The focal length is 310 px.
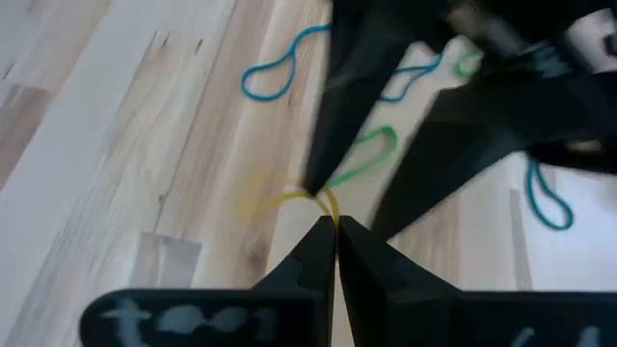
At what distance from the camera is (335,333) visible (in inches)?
7.69

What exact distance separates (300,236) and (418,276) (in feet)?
0.503

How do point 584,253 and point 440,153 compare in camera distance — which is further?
point 584,253

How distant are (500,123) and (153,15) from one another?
0.919 ft

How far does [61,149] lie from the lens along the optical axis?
0.694 feet

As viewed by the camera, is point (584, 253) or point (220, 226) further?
point (584, 253)

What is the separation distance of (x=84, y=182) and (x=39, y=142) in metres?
0.045

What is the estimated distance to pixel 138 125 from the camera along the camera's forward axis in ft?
0.740

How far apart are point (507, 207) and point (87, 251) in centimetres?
30.0

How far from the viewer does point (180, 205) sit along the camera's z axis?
210mm

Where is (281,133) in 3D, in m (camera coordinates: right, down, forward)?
(-0.022, -0.033, 0.240)

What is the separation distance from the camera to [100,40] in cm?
24.6

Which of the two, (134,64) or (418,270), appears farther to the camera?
(134,64)

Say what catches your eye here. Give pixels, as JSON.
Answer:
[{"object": "yellow rubber band", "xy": [289, 198]}]

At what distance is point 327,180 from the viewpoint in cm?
10.1

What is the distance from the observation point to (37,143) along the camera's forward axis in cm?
21.1

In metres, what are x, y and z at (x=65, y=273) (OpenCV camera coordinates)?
(-0.148, 0.058, 0.186)

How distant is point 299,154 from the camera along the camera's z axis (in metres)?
0.235
